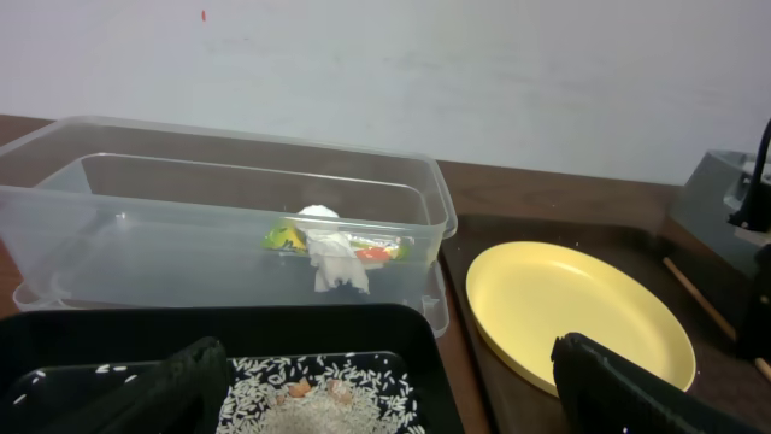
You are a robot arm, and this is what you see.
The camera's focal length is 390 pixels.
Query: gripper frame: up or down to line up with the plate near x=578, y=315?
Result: down
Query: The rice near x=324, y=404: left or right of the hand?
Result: left
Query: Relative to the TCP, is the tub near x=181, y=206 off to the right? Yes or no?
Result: no
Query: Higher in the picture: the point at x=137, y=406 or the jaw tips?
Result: the jaw tips
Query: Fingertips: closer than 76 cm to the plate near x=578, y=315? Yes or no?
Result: yes
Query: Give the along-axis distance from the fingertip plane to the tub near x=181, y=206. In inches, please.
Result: 5.5 in
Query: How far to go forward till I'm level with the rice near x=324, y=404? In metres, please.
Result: 0.098 m
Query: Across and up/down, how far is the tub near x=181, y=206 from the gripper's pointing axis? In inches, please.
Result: left: 4.8 in, down: 0.9 in
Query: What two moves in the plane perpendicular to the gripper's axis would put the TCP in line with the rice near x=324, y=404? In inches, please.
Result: left: 1.6 in, down: 5.5 in
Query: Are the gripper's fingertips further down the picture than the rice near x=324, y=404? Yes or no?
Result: no
